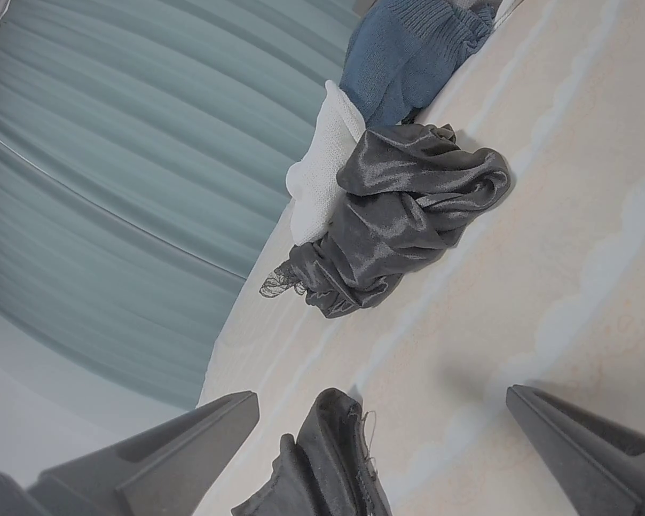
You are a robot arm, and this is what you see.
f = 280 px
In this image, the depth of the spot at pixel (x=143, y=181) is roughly 1.45 meters.
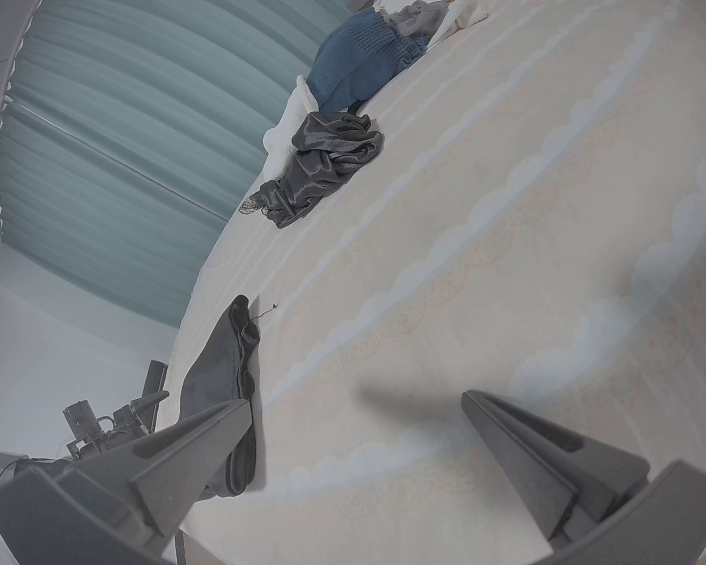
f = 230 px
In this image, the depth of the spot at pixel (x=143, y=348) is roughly 1.88 meters.
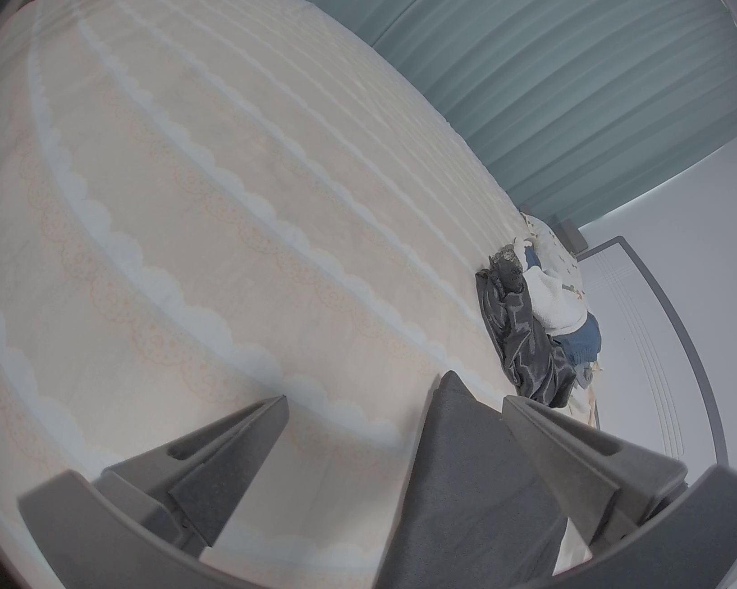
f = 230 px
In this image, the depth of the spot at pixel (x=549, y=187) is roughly 1.13 meters.
